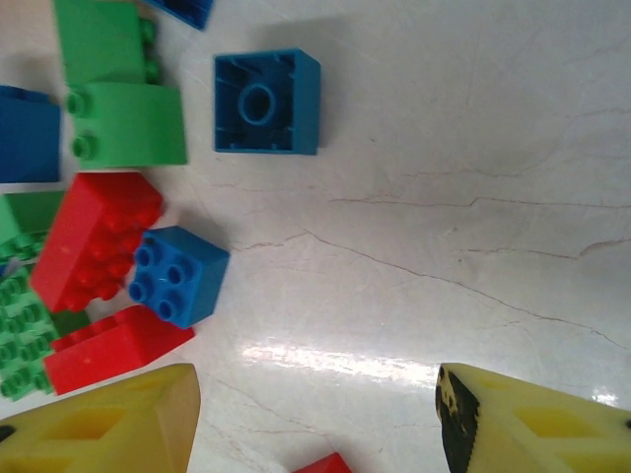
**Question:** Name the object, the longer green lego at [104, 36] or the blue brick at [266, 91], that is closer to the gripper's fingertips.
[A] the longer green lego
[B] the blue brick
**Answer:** [B] the blue brick

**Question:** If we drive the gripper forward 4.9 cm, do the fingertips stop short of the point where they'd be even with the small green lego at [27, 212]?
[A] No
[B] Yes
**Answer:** [B] Yes

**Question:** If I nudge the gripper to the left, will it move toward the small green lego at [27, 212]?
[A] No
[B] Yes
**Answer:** [B] Yes

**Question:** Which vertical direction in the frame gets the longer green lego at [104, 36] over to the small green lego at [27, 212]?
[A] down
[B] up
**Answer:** [A] down

